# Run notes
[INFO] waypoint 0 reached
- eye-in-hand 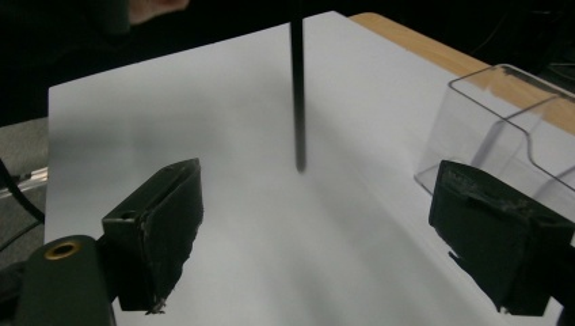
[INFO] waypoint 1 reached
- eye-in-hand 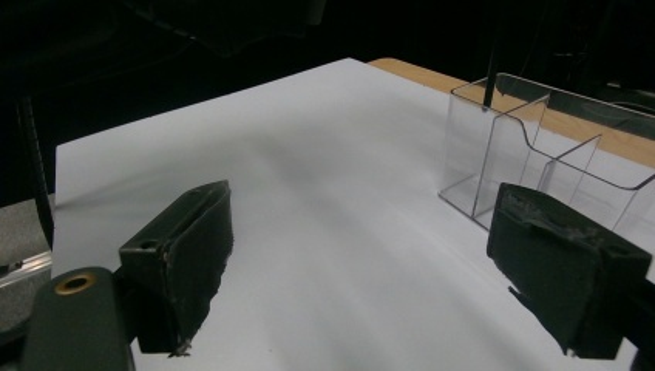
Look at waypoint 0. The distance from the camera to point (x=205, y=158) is 31.3 cm.
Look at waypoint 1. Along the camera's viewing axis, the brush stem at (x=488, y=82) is 26.6 cm out.
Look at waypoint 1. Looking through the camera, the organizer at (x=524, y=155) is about 21.6 cm away.
